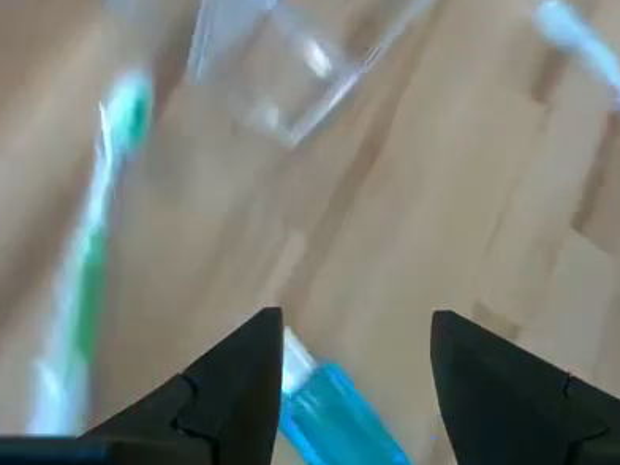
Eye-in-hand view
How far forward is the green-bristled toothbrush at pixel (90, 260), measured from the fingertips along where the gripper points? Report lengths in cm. 10.0cm
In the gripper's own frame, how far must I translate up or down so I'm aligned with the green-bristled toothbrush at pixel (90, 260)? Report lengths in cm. down 2.2cm
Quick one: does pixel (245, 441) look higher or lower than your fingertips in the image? lower
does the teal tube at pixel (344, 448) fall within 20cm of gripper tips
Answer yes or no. yes
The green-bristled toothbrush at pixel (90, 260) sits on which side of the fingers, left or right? left
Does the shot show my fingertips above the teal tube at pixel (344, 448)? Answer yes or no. yes
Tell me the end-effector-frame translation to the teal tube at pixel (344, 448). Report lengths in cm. right 0.6cm / down 10.9cm / forward 9.1cm
